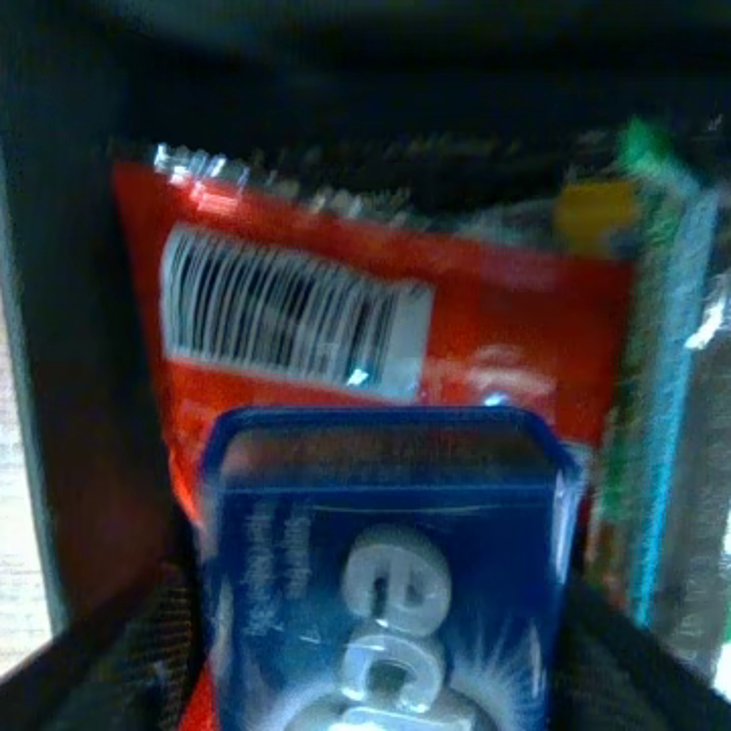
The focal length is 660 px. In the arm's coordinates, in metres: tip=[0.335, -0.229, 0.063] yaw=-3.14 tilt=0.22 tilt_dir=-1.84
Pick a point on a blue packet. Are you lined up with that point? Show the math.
Blue packet: at (386, 530)
Spot straight below the gripper: (346, 600)
Gap right in the image: about 0.004 m
Gap up in the image: about 0.018 m
Image right, in the arm's axes = (cos(yaw), sin(yaw)) = (cos(-3.14), sin(-3.14)) = (-1.000, -0.002)
Image up, in the arm's axes = (-sin(yaw), cos(yaw)) = (0.002, -1.000)
Move = gap right * image right + gap up * image up = 0.004 * (-1.000, -0.002) + 0.018 * (0.002, -1.000) = (-0.004, -0.018) m
Target = tip + move = (0.335, -0.229) + (-0.004, -0.018) = (0.331, -0.247) m
Distance to move = sqrt((-0.004)^2 + (-0.018)^2) = 0.018 m
Lined up (within 0.02 m)? 0.018 < 0.02, so yes
